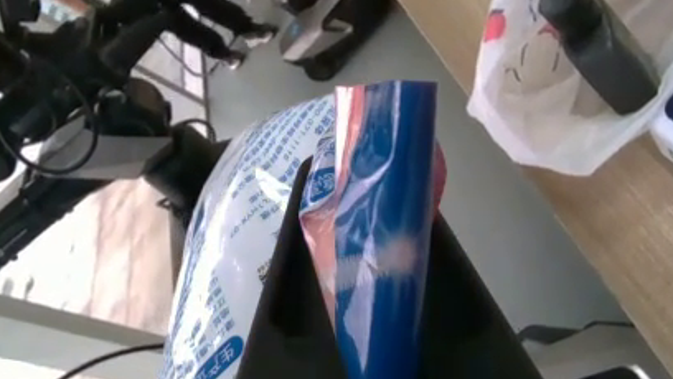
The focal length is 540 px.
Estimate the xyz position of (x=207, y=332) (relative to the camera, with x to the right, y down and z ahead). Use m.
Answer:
(-0.031, 0.034, 0.125)

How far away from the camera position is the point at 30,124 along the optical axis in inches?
21.12

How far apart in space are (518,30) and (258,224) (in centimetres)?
40.3

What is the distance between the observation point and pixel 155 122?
0.605 m

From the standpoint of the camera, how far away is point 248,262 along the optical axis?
0.129 m

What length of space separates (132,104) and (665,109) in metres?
0.498

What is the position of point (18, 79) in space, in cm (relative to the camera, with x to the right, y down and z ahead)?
(-31.9, -11.1, 52.2)

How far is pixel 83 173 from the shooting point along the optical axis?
0.559 m

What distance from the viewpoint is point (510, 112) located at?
1.563 ft

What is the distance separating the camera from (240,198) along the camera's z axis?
0.471 ft

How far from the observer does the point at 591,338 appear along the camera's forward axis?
1.030 m

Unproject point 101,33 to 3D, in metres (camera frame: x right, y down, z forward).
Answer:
(-0.246, -0.163, 0.550)

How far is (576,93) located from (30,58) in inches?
20.66

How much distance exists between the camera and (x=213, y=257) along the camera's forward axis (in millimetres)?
137

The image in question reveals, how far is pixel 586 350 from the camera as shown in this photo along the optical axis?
1033 millimetres

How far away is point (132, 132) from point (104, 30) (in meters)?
0.111

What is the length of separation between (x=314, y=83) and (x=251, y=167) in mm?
2179
